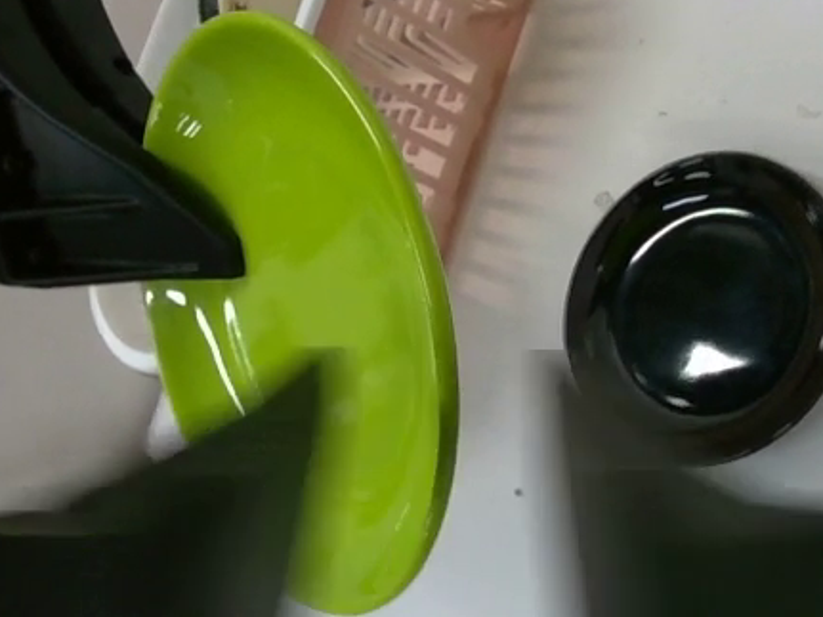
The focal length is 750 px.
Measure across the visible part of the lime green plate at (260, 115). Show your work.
Real size ≈ 14.0 cm
Edge pixels: (240, 14), (360, 611)
Size in pixels = sqrt((360 - 240)^2 + (611 - 14)^2) = 609 px
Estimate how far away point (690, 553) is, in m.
0.089
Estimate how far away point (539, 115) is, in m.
0.494
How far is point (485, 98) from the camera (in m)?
0.514
